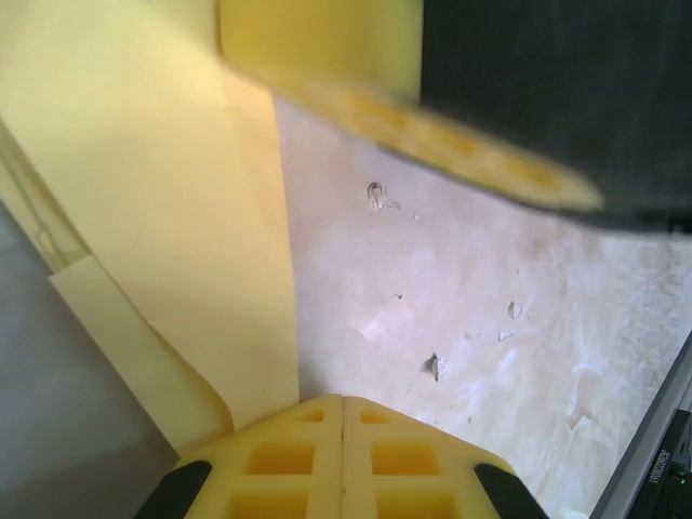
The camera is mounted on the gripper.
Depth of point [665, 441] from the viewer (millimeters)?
roughly 343 millimeters
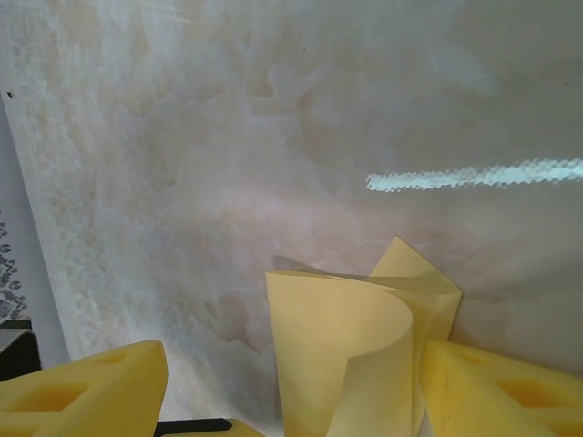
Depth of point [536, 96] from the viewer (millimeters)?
roughly 70 millimeters
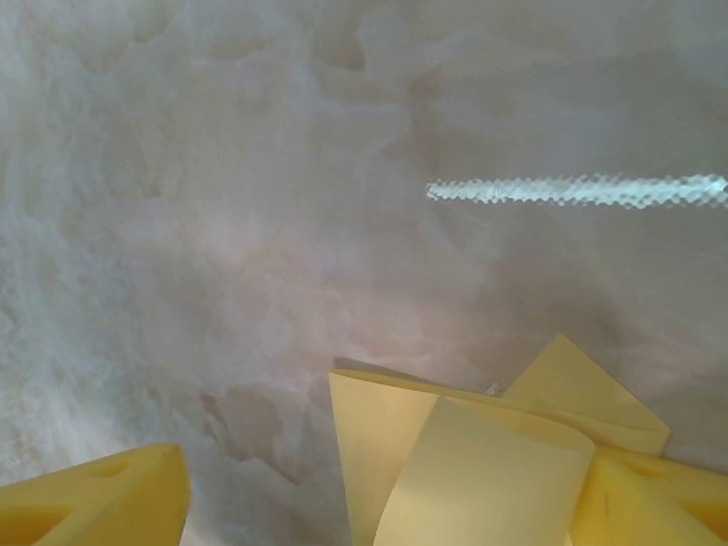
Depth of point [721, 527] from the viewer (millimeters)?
roughly 70 millimeters
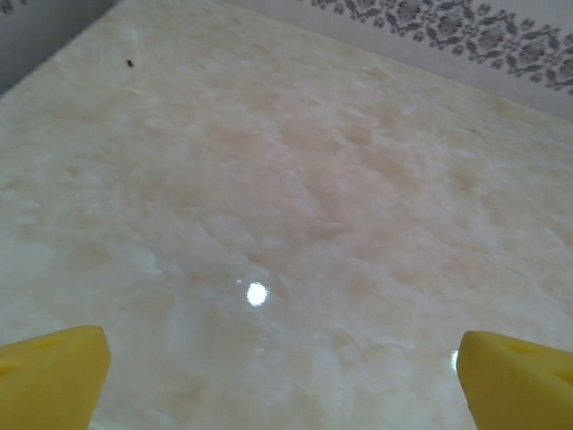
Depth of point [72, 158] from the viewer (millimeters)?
roughly 317 millimeters
